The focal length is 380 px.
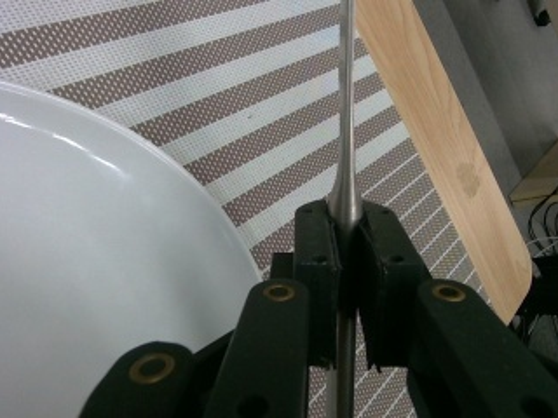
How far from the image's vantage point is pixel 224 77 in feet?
0.582

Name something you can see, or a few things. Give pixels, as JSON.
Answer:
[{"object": "slim metal utensil handle", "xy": [344, 105]}]

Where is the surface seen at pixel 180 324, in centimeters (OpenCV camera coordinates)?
(-3.6, 4.3, 14.5)

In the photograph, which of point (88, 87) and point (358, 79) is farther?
point (358, 79)

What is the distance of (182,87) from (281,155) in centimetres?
5.4

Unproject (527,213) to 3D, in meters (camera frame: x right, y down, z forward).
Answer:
(0.914, 0.016, 1.317)

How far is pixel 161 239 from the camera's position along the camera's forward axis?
0.144 metres

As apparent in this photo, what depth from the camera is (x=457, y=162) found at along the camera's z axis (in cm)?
25.4

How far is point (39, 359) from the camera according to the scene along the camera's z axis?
0.415 ft

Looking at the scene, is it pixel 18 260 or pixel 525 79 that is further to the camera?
pixel 525 79

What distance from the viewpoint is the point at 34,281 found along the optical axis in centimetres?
12.9

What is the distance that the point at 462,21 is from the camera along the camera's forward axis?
1337 millimetres

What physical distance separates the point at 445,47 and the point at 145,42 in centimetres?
136.4

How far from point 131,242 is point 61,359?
43 mm

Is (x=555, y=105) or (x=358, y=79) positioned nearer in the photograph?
(x=358, y=79)

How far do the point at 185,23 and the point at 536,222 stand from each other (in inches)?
61.55

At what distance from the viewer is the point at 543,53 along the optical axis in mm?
1621

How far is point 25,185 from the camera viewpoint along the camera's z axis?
12.9 centimetres
